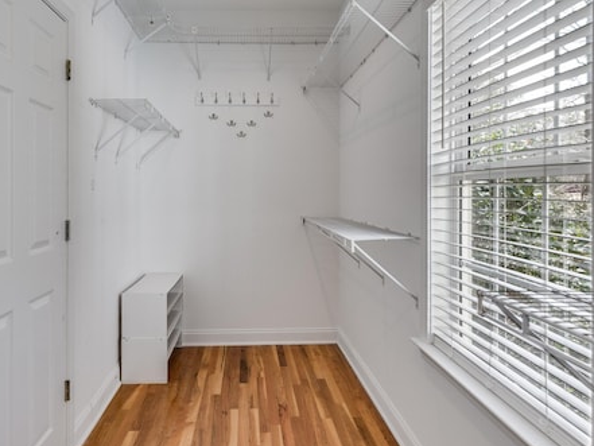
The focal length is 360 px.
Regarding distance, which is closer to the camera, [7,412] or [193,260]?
[7,412]

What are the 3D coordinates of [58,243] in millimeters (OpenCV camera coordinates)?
(-1126, 94, 1547)

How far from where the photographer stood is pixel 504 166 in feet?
3.98

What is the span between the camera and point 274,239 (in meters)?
3.07

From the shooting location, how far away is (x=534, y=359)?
1.15 metres

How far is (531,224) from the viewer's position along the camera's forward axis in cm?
114

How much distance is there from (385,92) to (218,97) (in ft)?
4.76

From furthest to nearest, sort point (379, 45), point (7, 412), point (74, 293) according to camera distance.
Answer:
point (379, 45), point (74, 293), point (7, 412)

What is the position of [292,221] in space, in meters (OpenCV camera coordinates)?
(-0.06, -0.02, 3.08)

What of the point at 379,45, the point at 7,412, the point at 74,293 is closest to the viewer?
the point at 7,412

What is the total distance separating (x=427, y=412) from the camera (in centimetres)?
169

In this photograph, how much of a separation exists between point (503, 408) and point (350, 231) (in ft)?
3.60

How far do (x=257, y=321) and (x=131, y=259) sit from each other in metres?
1.18

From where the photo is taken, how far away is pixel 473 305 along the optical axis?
4.63 ft

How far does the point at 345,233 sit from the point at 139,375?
1.71m

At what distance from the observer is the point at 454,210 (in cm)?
152

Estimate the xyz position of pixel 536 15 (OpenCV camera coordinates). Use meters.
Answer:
(0.65, -0.58, 1.05)

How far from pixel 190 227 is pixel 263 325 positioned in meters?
1.04

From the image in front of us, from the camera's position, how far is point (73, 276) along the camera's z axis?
1.69 m

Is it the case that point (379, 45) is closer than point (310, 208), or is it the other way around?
point (379, 45)

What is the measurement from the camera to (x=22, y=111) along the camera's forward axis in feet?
4.09

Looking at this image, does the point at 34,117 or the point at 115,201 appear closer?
the point at 34,117

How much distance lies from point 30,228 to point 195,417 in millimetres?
1411
